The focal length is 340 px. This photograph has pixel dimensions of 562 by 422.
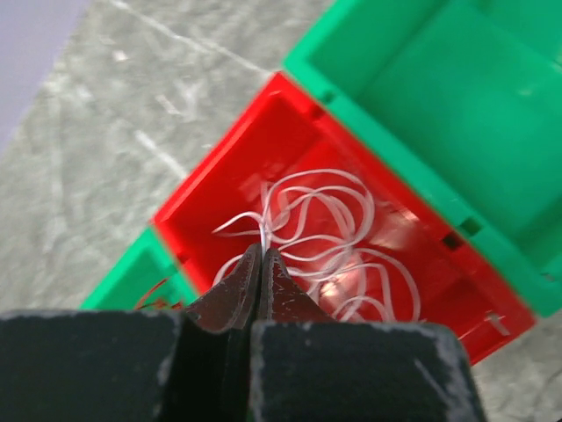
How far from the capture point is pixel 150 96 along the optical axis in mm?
328

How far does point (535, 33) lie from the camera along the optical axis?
190 millimetres

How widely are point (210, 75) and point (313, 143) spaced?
0.411ft

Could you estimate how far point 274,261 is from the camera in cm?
12.1

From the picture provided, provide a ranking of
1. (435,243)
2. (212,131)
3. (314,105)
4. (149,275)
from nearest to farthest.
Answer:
(435,243) → (314,105) → (149,275) → (212,131)

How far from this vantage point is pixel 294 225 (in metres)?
0.251

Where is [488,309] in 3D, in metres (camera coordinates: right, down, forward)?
(0.102, 0.047, 0.166)

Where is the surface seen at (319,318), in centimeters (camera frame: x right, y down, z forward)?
(0.9, 2.3, 7.5)

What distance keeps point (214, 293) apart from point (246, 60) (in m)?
0.245

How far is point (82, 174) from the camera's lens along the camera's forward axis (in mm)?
362

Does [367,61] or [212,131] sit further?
[212,131]

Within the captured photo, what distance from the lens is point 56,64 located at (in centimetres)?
39.1

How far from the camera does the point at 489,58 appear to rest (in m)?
0.210

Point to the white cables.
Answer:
(320, 230)

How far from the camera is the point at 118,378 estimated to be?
0.100ft

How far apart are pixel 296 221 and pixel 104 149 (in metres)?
0.228

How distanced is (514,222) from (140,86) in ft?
1.091

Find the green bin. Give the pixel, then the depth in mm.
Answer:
(439, 79), 221 mm

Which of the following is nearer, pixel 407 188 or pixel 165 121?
pixel 407 188
